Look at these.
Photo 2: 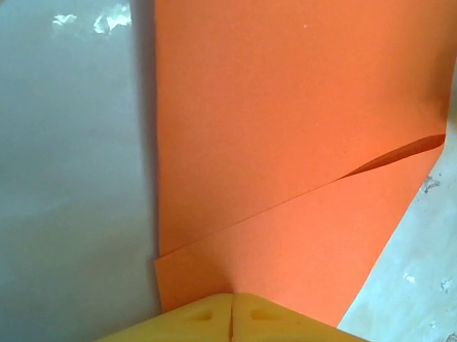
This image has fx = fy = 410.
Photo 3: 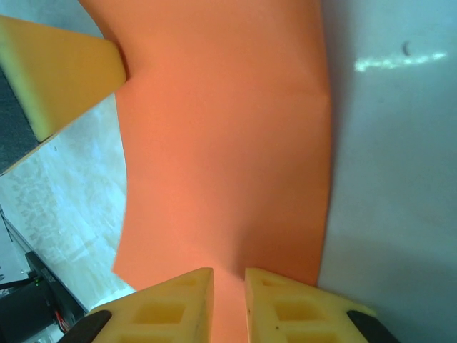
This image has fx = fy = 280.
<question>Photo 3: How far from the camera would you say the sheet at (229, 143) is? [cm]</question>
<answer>8.2</answer>
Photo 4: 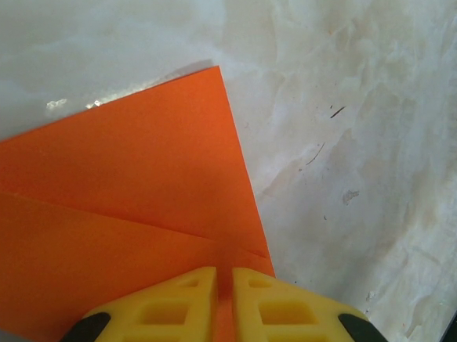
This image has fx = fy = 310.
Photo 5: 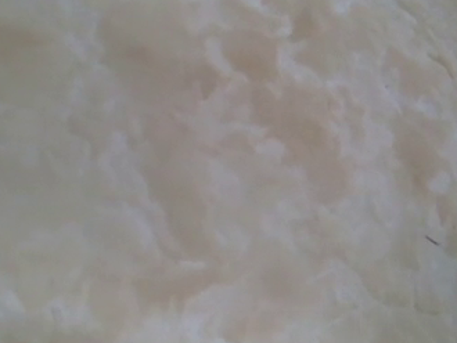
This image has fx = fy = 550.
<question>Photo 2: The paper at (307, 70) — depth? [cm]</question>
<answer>8.6</answer>
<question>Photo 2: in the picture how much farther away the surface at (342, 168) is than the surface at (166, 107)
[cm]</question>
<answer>3.2</answer>
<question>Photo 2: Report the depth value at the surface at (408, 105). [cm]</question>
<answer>11.0</answer>
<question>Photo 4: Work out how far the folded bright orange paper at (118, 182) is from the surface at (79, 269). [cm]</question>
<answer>2.1</answer>
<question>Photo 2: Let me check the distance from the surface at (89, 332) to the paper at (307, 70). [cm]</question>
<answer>6.8</answer>
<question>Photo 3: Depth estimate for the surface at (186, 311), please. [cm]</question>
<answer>6.4</answer>
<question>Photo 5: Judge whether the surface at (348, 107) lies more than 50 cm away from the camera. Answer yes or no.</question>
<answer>No.</answer>
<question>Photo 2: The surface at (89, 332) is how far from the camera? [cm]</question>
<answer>7.5</answer>
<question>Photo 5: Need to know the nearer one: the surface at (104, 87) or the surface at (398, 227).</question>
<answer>surface at (104, 87)</answer>
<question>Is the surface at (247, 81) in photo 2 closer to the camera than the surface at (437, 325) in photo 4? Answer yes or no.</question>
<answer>Yes.</answer>
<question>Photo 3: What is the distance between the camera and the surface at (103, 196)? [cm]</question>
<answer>16.0</answer>
